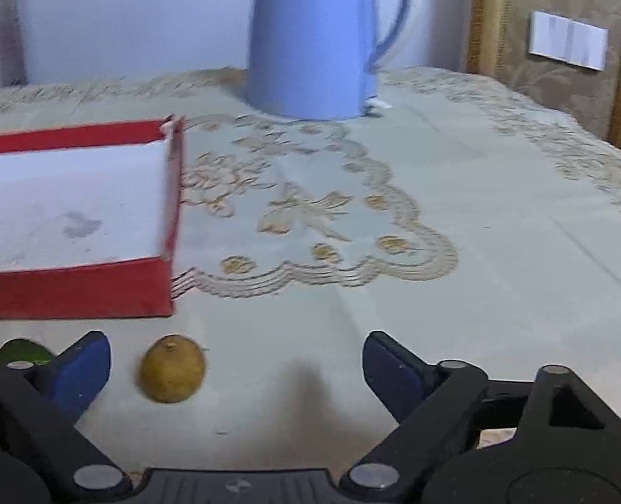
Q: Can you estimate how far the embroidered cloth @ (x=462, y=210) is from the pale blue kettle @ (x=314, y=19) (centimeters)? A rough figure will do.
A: 25 cm.
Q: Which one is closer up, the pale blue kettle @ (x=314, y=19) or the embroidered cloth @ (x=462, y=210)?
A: The embroidered cloth.
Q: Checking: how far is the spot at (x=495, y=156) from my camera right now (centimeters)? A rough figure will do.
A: 44 cm.
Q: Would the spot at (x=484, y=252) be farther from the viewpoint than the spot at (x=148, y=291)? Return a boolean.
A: True
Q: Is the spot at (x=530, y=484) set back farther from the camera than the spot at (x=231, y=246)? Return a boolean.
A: False
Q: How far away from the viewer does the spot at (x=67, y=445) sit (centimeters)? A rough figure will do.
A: 6 cm.
